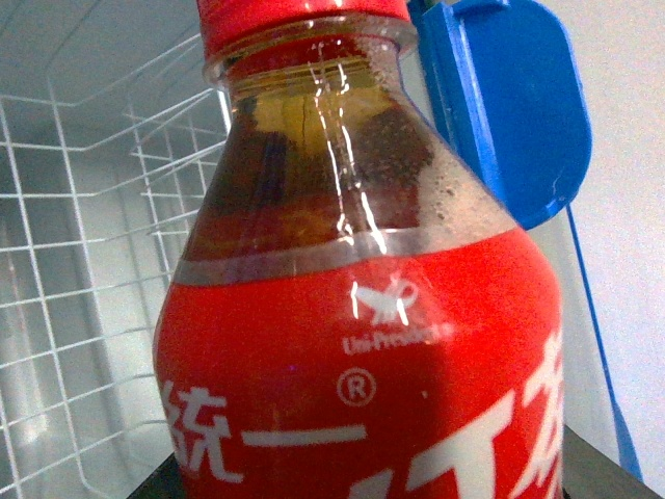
The point at (169, 403) is how far from the camera? [millimeters] Digits only. -> 70
Report the point-to-point distance between the point at (289, 50) and the point at (250, 17). [millimeters] Digits only. -> 7
i need the depth for the point at (289, 50)
[millimeters] Digits only. -> 63
Give the depth of the point at (250, 17) relative to the camera. [millimeters] Digits only. -> 59
